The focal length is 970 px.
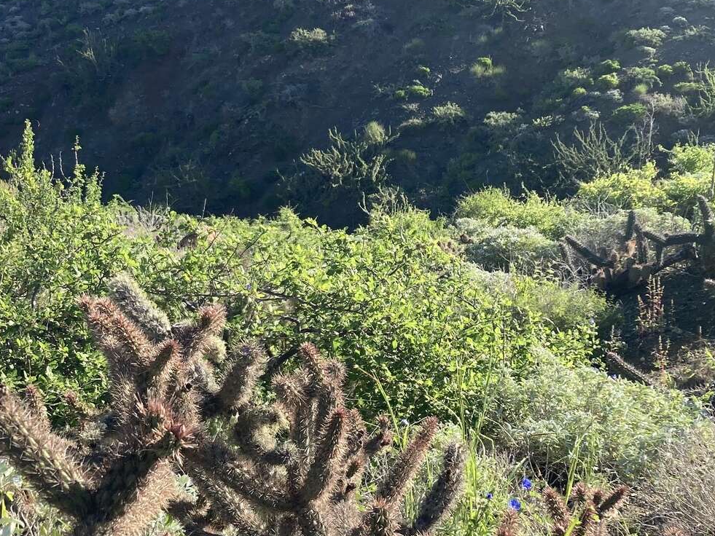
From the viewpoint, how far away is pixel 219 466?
7.54ft

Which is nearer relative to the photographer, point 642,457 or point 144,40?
point 642,457

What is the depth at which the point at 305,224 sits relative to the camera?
10.1m

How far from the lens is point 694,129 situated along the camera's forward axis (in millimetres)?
18069

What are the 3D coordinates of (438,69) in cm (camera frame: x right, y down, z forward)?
(195, -471, 2322)

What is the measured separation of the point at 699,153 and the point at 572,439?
1099 centimetres

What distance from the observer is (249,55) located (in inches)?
1005

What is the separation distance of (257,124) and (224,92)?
6.46ft

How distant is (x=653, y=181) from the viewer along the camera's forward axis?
47.5 feet

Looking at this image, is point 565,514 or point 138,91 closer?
point 565,514

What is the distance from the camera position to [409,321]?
5412 millimetres

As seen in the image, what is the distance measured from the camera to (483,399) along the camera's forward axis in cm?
532

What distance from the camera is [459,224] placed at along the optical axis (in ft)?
41.6

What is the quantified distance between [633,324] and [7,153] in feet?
65.2

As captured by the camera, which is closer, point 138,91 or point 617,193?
point 617,193

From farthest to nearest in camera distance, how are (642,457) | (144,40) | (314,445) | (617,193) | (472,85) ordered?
(144,40)
(472,85)
(617,193)
(642,457)
(314,445)

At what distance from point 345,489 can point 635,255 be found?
25.5ft

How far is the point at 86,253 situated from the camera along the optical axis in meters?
5.83

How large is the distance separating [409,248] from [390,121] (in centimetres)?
1506

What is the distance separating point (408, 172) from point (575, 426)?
51.4 feet

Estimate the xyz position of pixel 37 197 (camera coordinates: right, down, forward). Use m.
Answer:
(-2.80, -0.61, 8.87)

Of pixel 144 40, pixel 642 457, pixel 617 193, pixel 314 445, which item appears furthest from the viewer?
pixel 144 40

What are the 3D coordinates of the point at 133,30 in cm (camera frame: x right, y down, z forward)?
(-614, -654, 2773)
